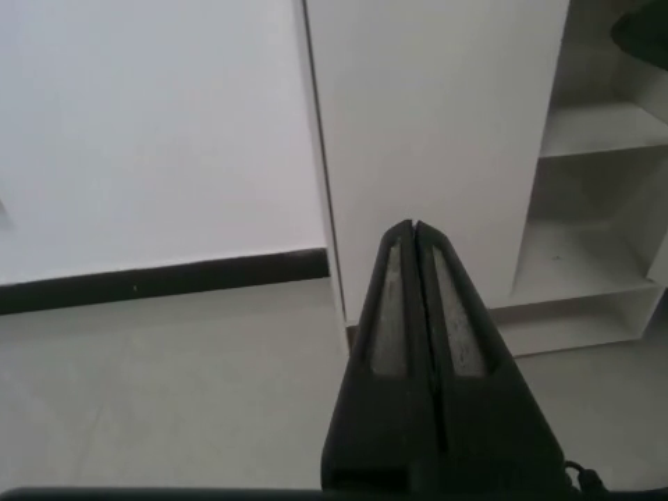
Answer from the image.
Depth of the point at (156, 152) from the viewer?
I'd say 0.663 m.
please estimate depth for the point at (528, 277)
Roughly 0.626 m.
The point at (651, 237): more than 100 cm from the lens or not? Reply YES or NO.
NO
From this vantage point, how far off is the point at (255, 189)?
Somewhere near 0.704 m.
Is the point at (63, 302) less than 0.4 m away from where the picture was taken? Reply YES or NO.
NO
